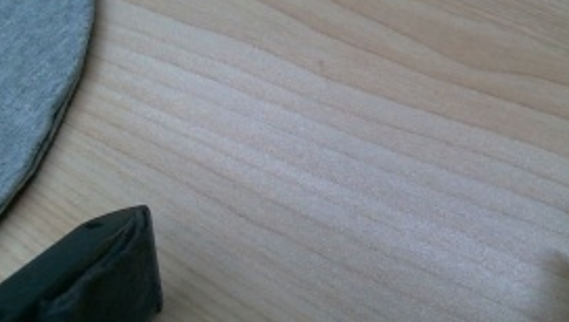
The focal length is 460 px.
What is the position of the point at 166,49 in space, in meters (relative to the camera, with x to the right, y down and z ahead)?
(-0.032, -0.031, 0.134)

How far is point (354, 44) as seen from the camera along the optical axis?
0.421 ft

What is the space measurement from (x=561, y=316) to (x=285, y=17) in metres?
0.106

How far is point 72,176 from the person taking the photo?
0.116m

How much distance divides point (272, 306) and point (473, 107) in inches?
2.77

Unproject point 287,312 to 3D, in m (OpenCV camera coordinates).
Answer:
(0.001, 0.032, 0.094)

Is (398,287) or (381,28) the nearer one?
(398,287)

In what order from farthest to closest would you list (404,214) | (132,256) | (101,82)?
(101,82) → (404,214) → (132,256)

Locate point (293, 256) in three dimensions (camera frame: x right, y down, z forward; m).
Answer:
(0.002, 0.021, 0.100)

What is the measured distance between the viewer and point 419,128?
0.112 m

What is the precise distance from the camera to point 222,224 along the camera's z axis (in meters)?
0.105

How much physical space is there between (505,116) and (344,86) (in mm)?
42

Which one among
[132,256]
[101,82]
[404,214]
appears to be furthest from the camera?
[101,82]

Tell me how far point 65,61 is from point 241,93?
50 millimetres

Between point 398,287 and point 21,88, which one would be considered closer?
point 398,287

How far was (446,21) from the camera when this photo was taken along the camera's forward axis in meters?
0.129

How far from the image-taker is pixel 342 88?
0.397ft

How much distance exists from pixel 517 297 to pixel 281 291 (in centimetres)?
5.0

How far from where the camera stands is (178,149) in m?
0.117

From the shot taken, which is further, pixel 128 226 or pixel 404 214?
pixel 404 214

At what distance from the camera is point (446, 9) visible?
132 mm

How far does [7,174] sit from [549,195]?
129mm

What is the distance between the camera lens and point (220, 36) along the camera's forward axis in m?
0.135
